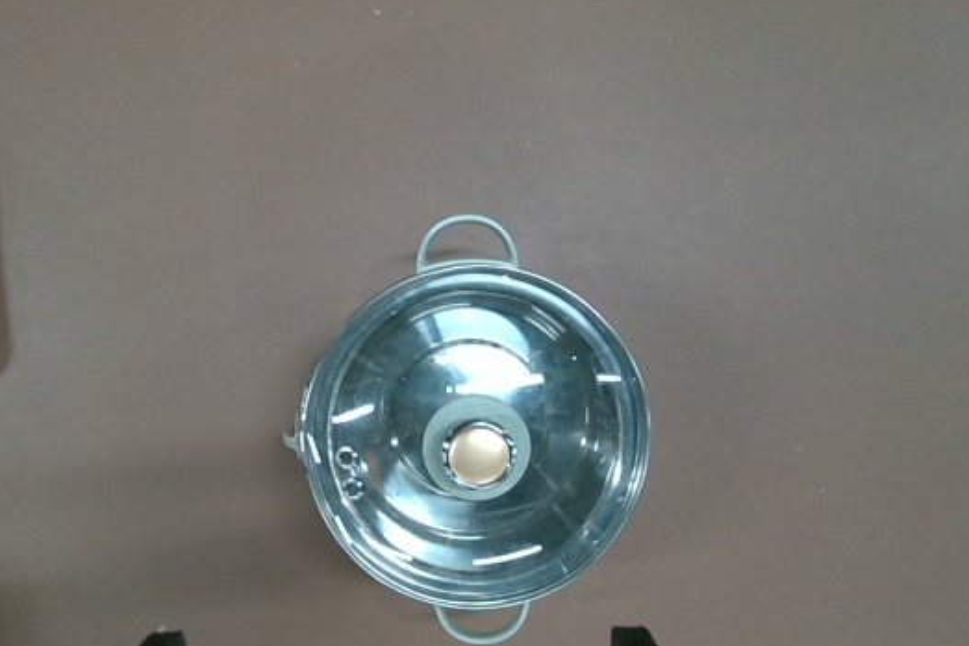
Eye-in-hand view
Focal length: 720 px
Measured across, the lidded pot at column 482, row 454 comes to 25 centimetres.
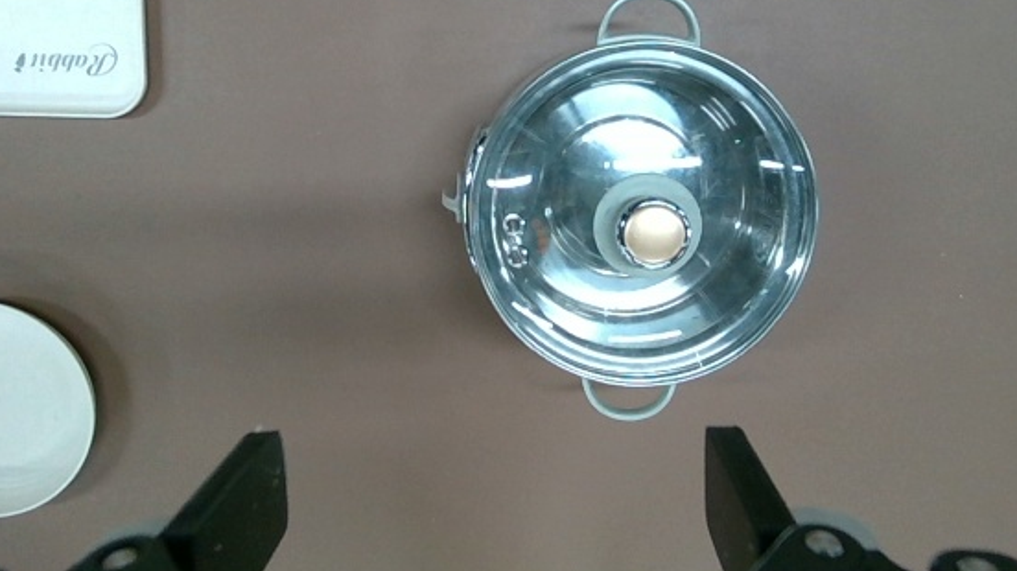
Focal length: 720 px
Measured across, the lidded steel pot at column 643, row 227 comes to 24 centimetres.
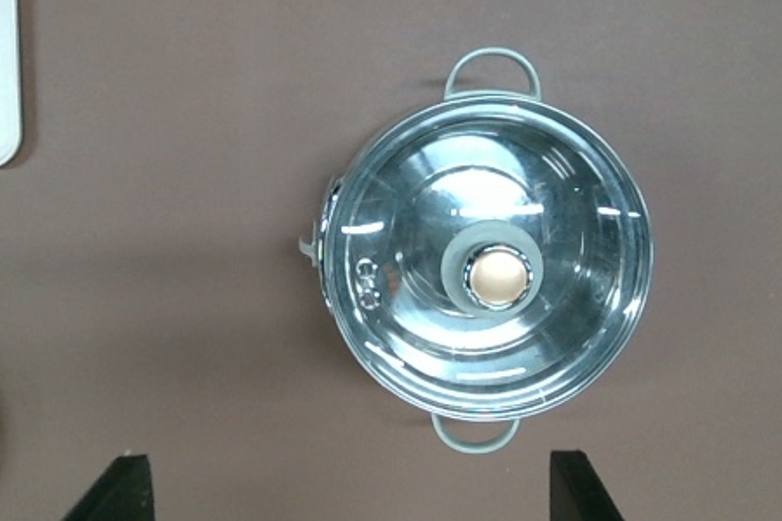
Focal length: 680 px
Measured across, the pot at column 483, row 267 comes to 24 centimetres.
